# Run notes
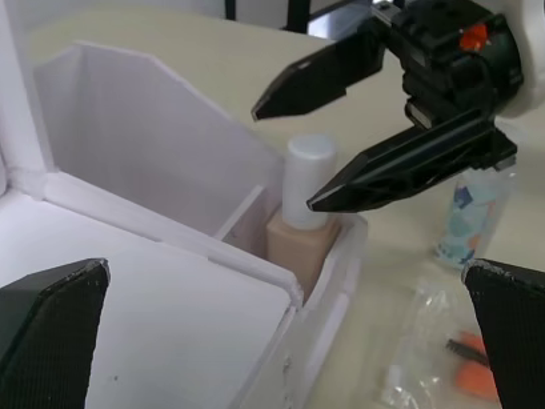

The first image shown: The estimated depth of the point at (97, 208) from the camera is 19.6 cm.
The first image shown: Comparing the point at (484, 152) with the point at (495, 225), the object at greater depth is the point at (495, 225).
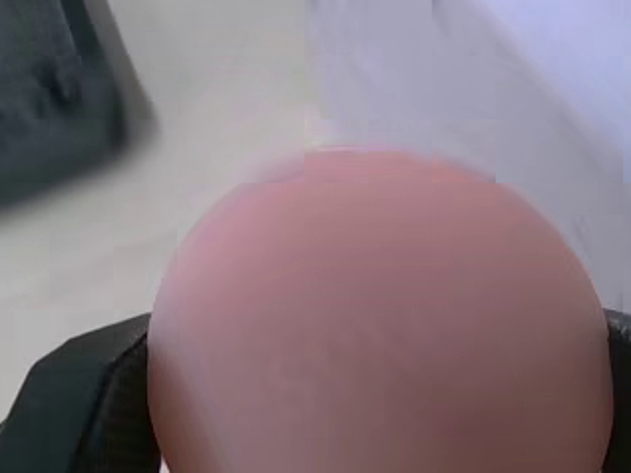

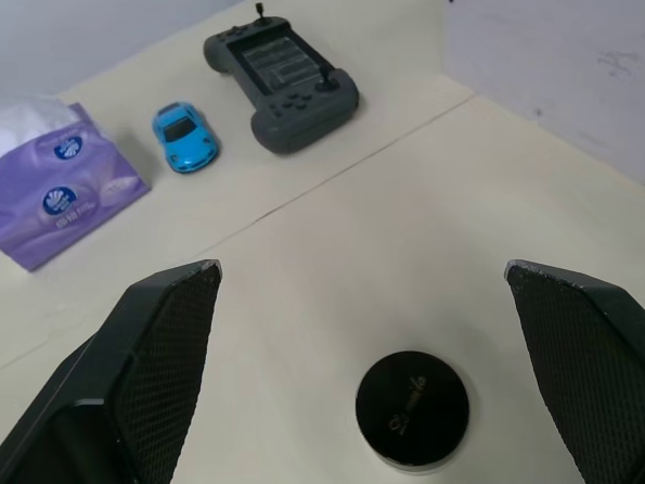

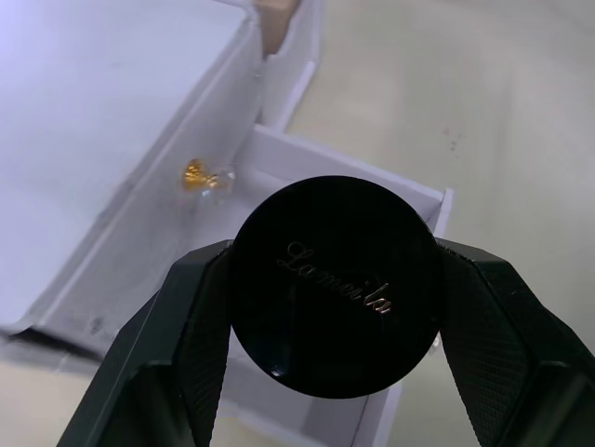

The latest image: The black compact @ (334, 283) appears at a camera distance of 8.3 cm.
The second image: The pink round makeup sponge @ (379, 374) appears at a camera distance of 7.7 cm.
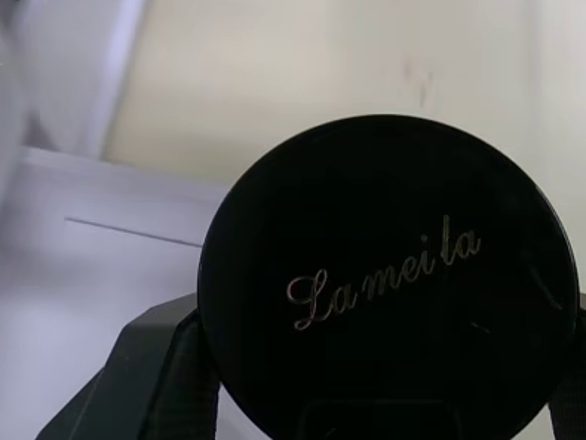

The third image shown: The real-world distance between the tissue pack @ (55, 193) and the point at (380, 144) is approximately 26.1 cm.
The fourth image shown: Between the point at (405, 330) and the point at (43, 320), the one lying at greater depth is the point at (43, 320).
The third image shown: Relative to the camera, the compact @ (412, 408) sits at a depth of 18.9 cm.
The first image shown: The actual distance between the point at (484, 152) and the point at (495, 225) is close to 12.8 cm.
